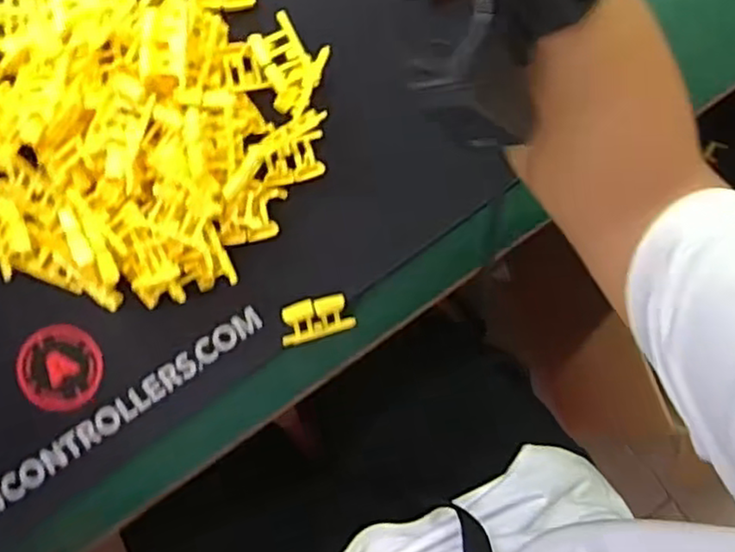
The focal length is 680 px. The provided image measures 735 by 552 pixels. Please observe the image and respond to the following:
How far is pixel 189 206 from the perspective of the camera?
392 mm

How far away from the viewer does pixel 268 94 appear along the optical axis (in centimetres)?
41.3

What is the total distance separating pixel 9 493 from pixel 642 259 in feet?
1.24

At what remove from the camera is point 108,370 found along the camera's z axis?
1.373ft

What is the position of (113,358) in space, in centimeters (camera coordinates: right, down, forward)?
(-15.1, 4.9, 41.9)

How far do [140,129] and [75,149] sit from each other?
0.04m

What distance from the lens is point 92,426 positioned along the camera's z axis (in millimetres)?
417

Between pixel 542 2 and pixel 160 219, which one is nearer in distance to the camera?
pixel 542 2

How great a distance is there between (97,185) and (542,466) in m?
0.37

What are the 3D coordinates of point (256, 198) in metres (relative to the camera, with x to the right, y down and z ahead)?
(-0.064, -0.044, 0.398)

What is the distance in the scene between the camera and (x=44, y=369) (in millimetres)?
418

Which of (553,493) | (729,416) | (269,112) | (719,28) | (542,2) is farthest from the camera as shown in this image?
(553,493)

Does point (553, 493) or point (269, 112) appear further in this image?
point (553, 493)

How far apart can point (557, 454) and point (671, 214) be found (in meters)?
0.30

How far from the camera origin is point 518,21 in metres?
0.23

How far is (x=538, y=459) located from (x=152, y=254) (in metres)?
0.33

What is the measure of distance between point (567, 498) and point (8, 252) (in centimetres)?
42.7

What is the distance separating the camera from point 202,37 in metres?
0.39

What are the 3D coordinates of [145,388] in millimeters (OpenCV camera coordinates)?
(-133, 67, 419)

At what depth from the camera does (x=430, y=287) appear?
0.47 meters

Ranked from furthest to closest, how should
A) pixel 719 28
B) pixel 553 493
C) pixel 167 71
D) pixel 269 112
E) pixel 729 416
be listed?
pixel 553 493 → pixel 719 28 → pixel 269 112 → pixel 167 71 → pixel 729 416

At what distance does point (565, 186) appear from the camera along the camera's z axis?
30.9 centimetres

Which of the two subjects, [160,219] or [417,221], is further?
[417,221]
